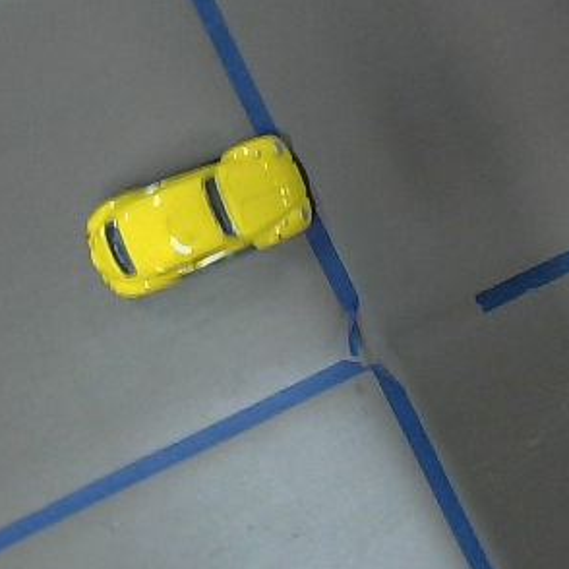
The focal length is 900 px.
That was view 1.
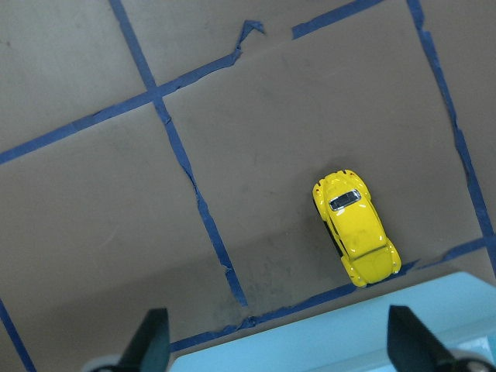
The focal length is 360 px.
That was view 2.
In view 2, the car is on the right.
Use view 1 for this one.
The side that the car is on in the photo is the left.
